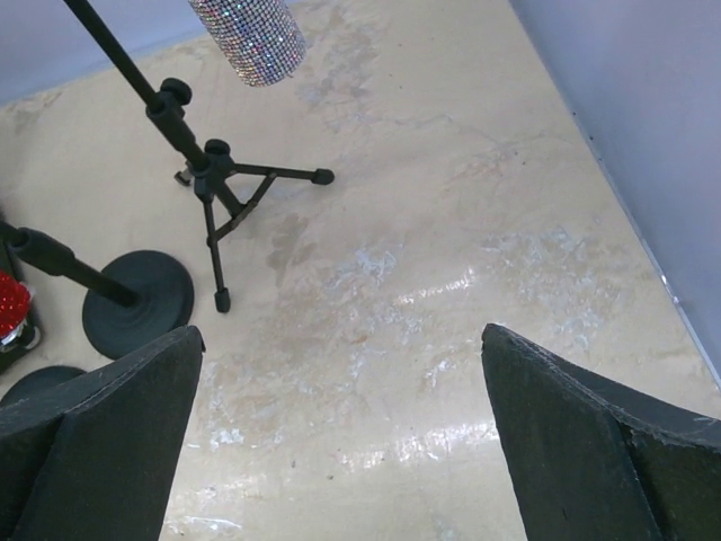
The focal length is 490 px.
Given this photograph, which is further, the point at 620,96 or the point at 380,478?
the point at 620,96

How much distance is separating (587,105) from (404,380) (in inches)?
12.17

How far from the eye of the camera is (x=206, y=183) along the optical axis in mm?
389

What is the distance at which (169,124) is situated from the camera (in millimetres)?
332

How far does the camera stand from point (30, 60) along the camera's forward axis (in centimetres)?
60.2

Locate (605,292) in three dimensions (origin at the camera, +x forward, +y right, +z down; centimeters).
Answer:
(39.6, 19.5, 1.8)

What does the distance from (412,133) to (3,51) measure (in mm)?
520

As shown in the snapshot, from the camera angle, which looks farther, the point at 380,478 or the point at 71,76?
the point at 71,76

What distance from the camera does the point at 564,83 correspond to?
1.588 feet

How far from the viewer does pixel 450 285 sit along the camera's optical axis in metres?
0.419

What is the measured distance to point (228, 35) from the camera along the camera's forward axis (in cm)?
22.5

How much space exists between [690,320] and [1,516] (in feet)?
1.450

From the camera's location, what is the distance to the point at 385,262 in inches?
17.19

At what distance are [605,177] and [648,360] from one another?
0.530 feet

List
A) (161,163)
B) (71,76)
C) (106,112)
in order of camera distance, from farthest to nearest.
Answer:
1. (71,76)
2. (106,112)
3. (161,163)

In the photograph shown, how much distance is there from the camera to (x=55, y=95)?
59.7cm

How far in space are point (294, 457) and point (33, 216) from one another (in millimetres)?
398

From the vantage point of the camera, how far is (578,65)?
1.551 ft

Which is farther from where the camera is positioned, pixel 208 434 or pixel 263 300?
pixel 263 300

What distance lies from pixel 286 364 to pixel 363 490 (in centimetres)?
11.8

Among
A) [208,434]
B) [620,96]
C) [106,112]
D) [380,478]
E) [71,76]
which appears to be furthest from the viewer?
[71,76]

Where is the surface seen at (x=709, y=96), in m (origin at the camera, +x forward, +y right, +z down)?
(0.332, 0.231, -0.116)

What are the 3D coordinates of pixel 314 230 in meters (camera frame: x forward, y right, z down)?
(0.460, -0.044, -0.037)
